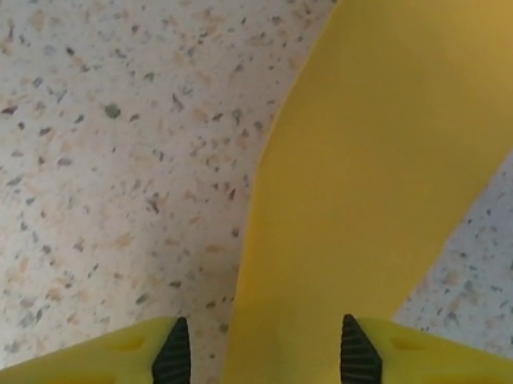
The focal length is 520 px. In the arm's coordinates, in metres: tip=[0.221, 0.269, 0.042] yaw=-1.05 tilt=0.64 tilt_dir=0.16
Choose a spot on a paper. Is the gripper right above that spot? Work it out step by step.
Paper: pixel (462, 19)
Going straight down, the gripper lands at: (231, 312)
Gap right in the image ≈ 0.067 m
Gap up in the image ≈ 0.079 m
Image right, in the arm's axes = (cos(yaw), sin(yaw)) = (cos(-1.05), sin(-1.05)) = (0.498, -0.867)
Image up, in the arm's axes = (-sin(yaw), cos(yaw)) = (0.867, 0.498)
Move = gap right * image right + gap up * image up = 0.067 * (0.498, -0.867) + 0.079 * (0.867, 0.498) = (0.102, -0.019) m
New position = tip + move = (0.221, 0.269) + (0.102, -0.019) = (0.323, 0.250) m
Length of the move = sqrt(0.102^2 + (-0.019)^2) = 0.104 m
Lined up (within 0.02 m)? 0.104 >= 0.02, so no
